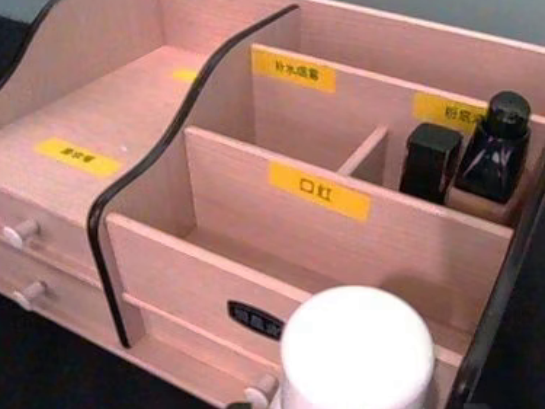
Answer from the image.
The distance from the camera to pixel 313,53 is 352 mm.
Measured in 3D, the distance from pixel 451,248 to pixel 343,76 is 107 mm.
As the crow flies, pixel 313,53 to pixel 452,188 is 151 mm.
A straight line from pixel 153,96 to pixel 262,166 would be 121 mm long.
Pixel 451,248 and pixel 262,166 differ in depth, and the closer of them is pixel 451,248.
